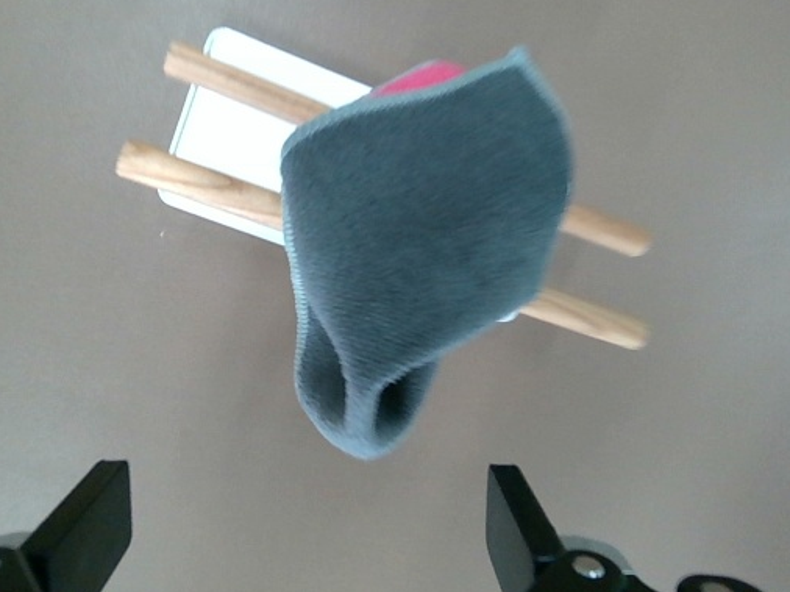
EE-frame delta to the towel near column 427, row 196 (metres; use signs: + is right and down and forward): 0.031, -0.075, 0.003
